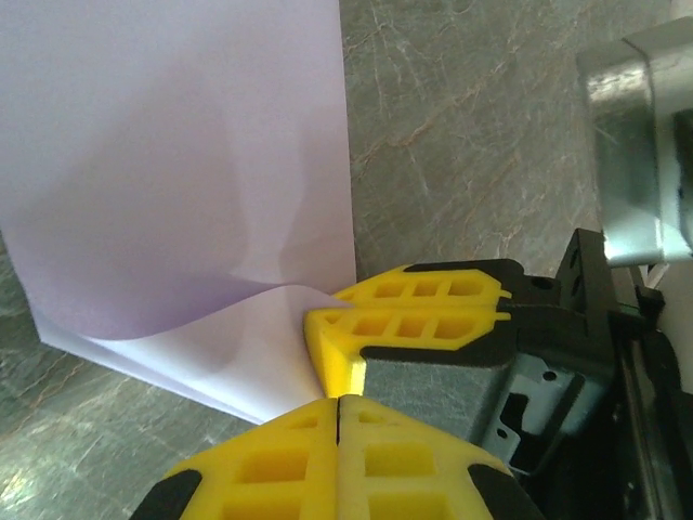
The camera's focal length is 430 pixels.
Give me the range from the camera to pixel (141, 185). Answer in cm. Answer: Depth: 10.4 cm.
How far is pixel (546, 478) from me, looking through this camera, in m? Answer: It's roughly 0.103 m from the lens.
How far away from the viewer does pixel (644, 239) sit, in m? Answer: It's about 0.078 m away.
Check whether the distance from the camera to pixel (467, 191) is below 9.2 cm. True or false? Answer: False.
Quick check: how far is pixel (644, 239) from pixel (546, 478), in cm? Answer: Looks like 6.3 cm.
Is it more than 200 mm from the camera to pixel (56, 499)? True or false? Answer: False.
